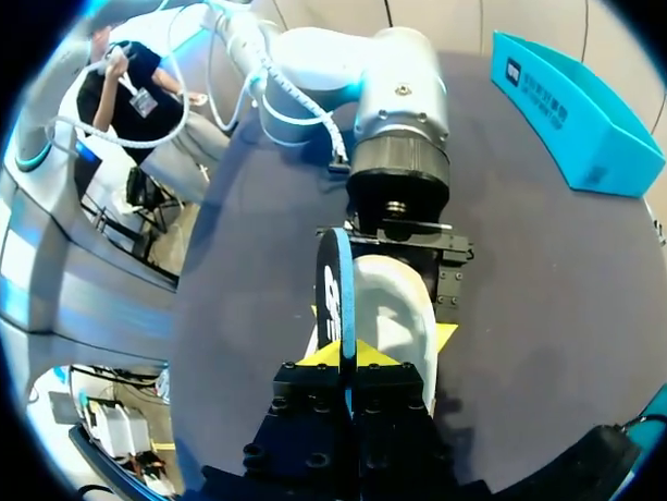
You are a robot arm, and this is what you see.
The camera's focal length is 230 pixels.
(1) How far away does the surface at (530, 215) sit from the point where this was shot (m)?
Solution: 0.205 m
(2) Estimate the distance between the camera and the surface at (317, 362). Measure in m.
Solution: 0.092 m
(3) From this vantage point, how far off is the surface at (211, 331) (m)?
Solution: 0.268 m
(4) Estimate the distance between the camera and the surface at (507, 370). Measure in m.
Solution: 0.153 m
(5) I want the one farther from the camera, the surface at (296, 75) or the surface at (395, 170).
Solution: the surface at (296, 75)
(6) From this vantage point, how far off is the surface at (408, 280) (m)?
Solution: 0.119 m
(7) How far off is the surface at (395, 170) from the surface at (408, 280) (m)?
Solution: 0.060 m
